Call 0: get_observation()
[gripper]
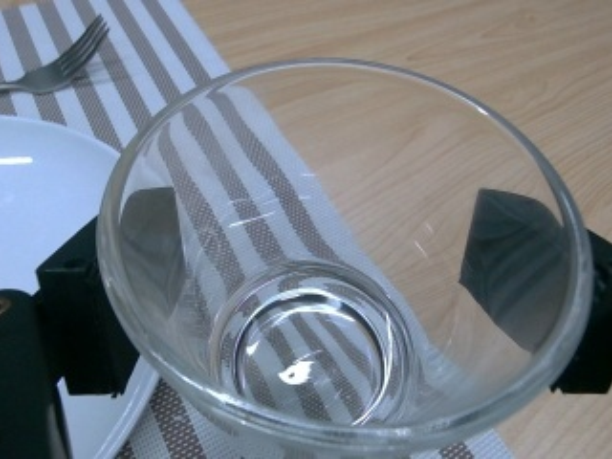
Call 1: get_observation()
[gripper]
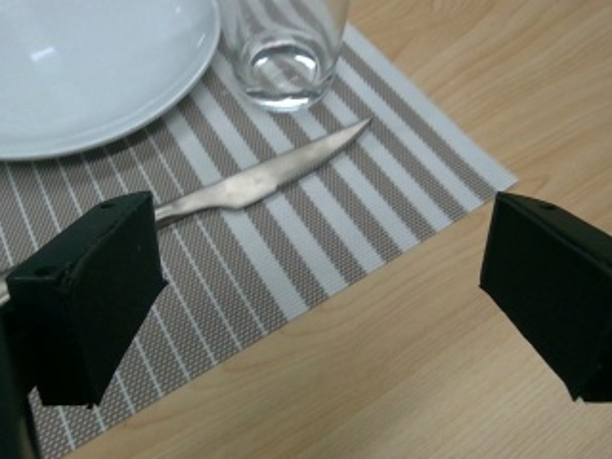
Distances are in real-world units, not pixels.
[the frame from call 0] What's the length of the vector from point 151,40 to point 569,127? 29.0 cm.
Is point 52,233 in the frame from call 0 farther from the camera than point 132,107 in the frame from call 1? No.
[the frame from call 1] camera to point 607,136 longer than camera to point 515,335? Yes.
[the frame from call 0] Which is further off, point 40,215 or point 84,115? Point 84,115.
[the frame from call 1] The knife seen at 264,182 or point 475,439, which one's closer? Point 475,439.
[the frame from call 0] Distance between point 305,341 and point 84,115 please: 18.4 cm.
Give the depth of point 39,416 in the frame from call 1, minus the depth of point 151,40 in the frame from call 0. -11.0 cm.
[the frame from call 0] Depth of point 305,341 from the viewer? 16.9 cm.
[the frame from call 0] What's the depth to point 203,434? 15.9 cm.
